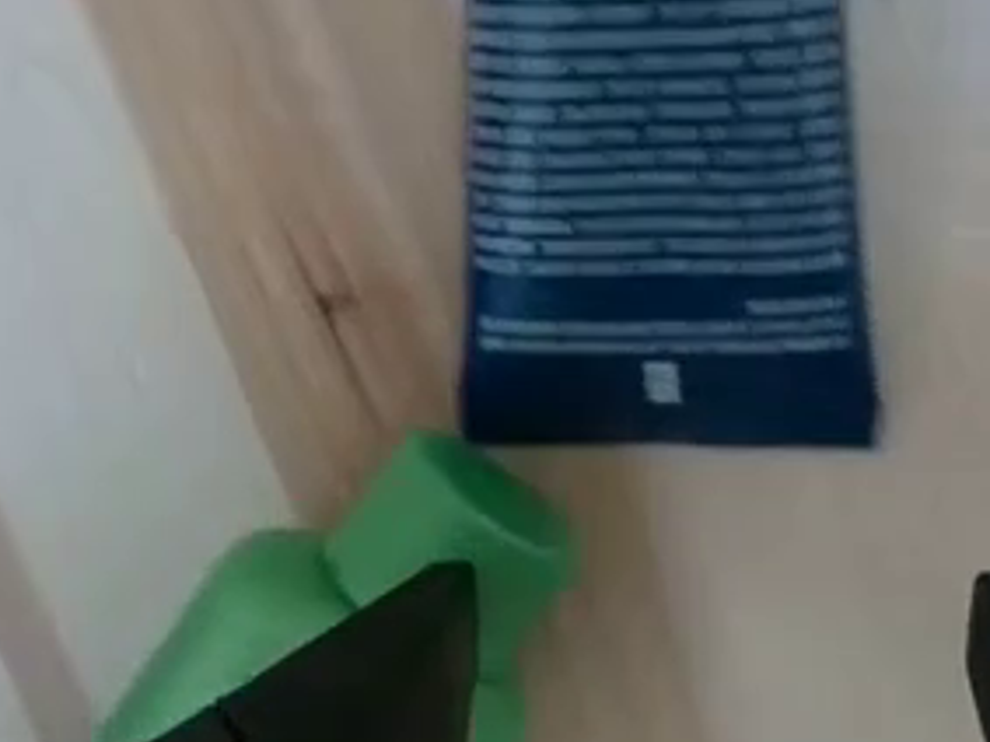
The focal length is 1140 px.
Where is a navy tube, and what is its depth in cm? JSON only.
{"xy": [662, 138], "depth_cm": 10.5}
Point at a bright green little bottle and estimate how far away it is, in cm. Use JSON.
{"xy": [239, 628], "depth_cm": 11.5}
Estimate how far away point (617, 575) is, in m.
0.13
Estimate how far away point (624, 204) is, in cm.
10.8
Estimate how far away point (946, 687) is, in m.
0.13
